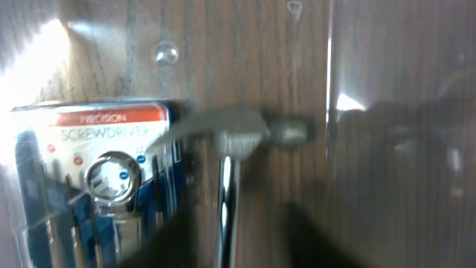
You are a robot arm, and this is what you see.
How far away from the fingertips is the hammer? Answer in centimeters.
3.4cm
